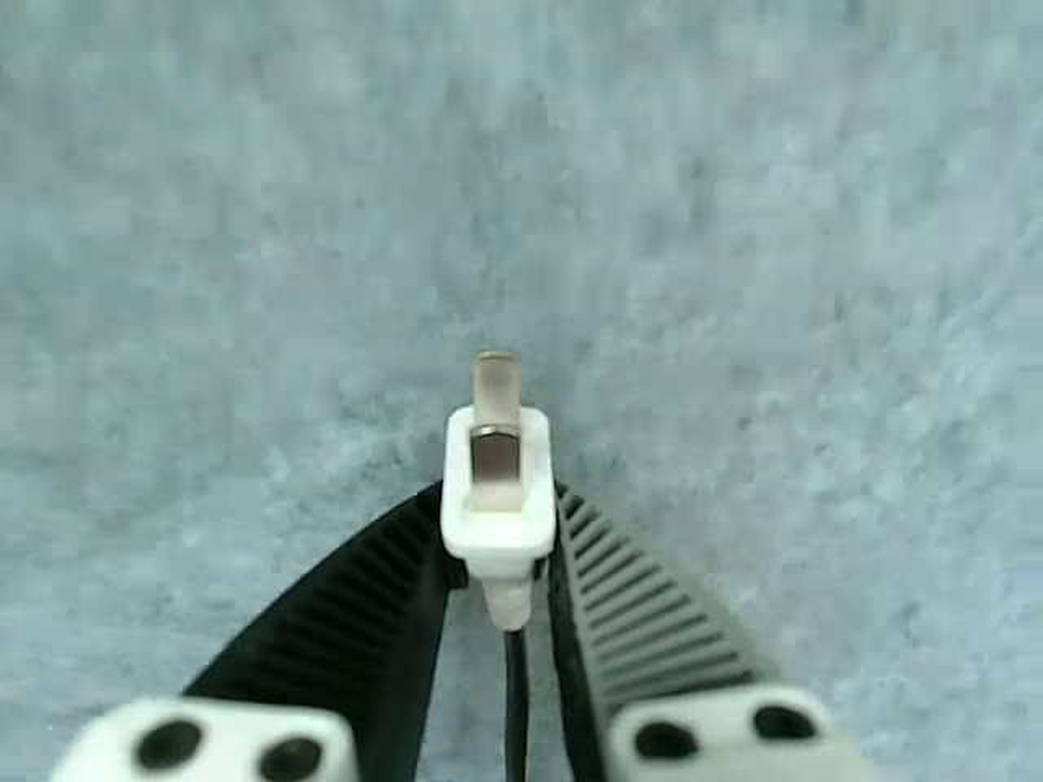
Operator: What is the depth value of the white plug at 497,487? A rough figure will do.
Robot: Its depth is about 4 in.
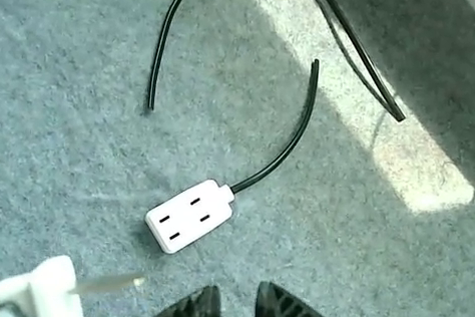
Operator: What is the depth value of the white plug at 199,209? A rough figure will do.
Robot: Its depth is about 11 in.
